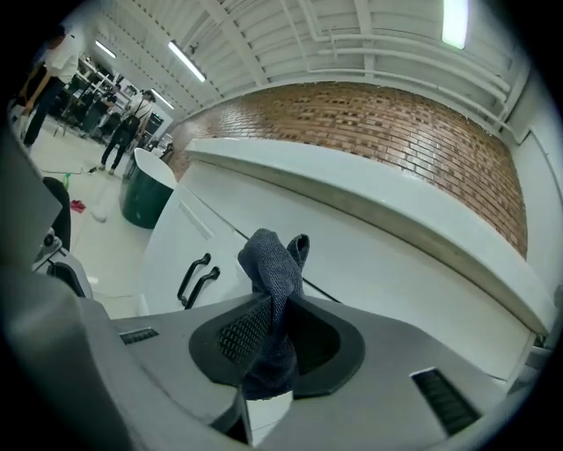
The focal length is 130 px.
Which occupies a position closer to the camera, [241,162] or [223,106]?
[241,162]

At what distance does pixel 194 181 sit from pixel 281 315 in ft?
1.278

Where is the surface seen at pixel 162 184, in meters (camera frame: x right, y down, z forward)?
(-1.150, -0.380, 1.009)

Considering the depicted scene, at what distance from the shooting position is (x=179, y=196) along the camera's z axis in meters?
0.346

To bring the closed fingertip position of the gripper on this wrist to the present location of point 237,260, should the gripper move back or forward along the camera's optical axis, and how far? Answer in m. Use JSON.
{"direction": "forward", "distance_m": 0.086}

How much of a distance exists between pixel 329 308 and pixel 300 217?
117mm

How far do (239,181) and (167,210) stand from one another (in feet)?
1.055

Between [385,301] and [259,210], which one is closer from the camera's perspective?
[385,301]

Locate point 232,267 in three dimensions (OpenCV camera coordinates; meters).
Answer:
(-0.074, 0.068, 0.193)

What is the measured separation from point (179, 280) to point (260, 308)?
279mm

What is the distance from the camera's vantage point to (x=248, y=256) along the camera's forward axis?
11.5cm

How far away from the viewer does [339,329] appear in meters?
0.053

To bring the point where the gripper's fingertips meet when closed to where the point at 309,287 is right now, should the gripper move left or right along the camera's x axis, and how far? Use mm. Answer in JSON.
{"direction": "right", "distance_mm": 40}

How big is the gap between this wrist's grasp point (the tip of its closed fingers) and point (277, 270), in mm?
16

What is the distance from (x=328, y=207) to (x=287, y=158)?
82 mm

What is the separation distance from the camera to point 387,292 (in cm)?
10.7

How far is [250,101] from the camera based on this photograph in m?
1.637

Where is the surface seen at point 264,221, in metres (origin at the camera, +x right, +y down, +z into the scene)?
(-0.024, -0.003, 0.192)

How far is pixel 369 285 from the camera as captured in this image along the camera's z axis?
0.385 ft

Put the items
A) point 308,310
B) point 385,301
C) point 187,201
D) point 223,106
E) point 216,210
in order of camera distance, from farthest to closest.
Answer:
point 223,106 → point 187,201 → point 216,210 → point 385,301 → point 308,310

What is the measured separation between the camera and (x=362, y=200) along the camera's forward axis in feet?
0.391

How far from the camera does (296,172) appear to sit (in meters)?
0.149

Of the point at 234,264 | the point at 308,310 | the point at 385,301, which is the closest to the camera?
the point at 308,310

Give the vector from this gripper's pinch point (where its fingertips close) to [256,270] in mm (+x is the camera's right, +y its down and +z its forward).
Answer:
(-14, -13, 2)

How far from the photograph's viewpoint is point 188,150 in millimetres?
330

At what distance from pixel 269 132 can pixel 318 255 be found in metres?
1.301

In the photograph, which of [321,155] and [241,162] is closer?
[321,155]
